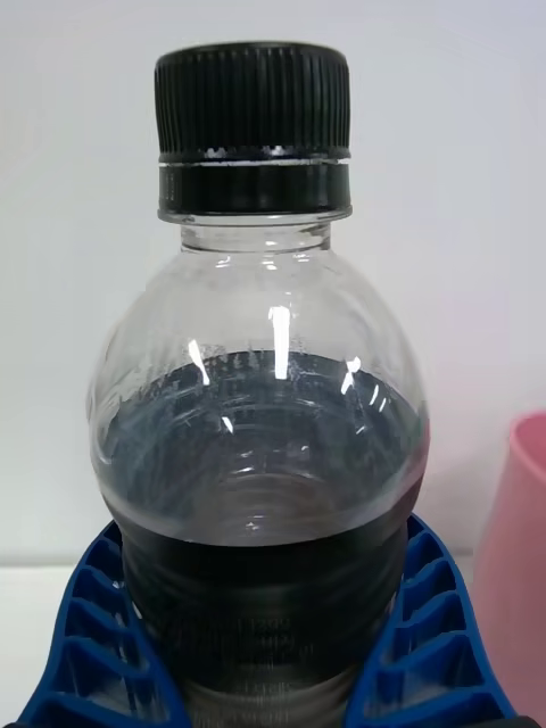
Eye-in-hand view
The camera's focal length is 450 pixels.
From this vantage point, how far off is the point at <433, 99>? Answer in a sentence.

The depth is 33.9 centimeters.

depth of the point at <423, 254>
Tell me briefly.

37.6 centimeters or so.

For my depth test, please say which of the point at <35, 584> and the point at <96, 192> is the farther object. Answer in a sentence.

The point at <35, 584> is more distant.

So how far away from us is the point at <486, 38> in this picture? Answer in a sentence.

The camera is 32.9 centimeters from the point at <486, 38>.

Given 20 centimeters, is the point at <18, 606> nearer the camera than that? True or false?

false

